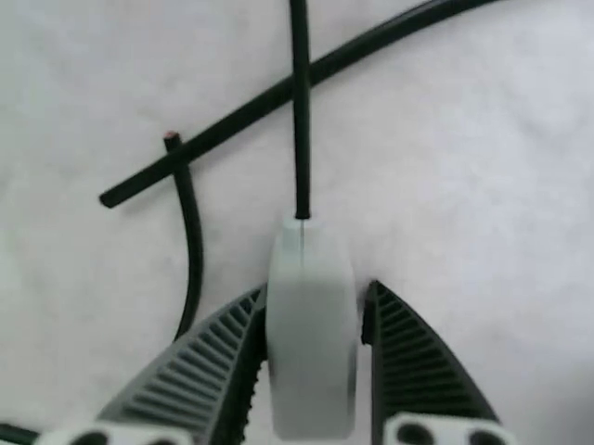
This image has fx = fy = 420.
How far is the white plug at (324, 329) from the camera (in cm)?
10.6
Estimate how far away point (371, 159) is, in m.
0.104
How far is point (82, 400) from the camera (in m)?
0.143
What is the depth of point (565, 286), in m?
0.120
